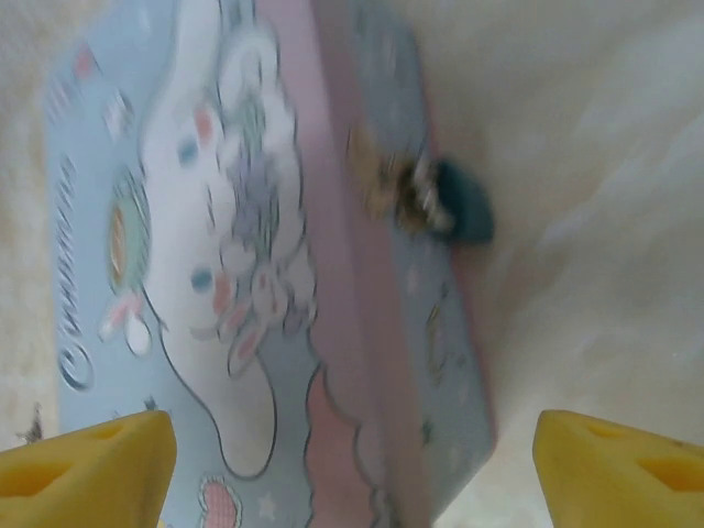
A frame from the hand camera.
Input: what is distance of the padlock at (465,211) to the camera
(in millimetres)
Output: 126 millimeters.
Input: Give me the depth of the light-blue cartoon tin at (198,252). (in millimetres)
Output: 113 millimeters.
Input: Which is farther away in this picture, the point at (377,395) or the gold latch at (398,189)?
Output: The gold latch at (398,189).
